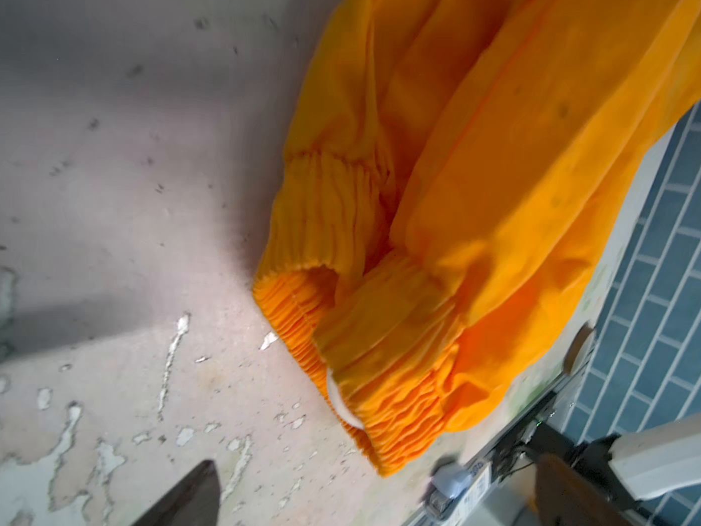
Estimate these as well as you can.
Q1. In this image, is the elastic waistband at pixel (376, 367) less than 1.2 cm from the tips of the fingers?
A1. No

